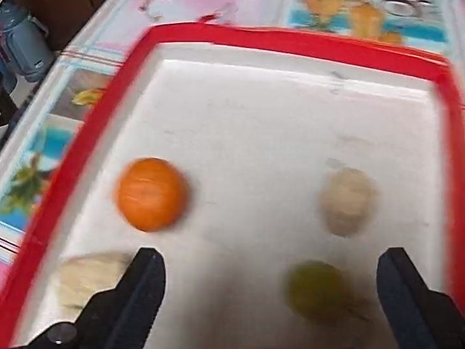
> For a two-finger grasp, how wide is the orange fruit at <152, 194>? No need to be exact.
roughly 3 cm
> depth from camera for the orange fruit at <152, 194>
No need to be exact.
That's 17 cm.
